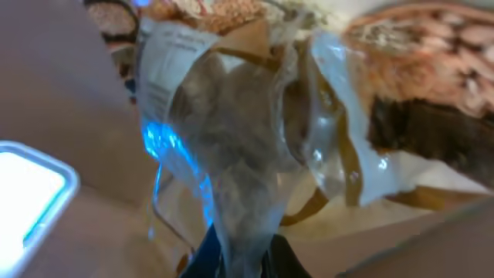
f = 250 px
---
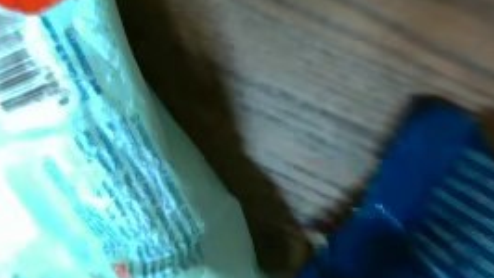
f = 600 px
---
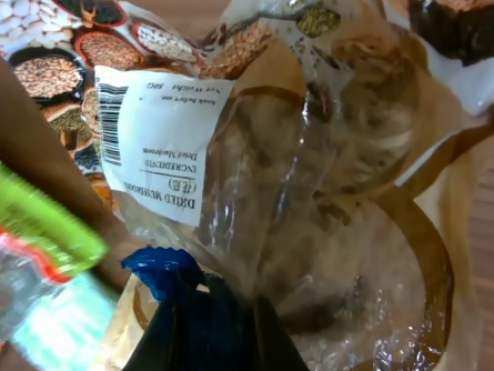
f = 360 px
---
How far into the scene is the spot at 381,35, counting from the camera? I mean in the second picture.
12.0 cm
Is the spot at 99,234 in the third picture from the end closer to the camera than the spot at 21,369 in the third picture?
No
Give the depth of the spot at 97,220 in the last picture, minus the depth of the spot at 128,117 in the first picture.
-6.3 cm
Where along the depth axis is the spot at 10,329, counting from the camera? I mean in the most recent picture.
21.5 cm
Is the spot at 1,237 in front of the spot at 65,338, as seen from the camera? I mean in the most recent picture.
Yes
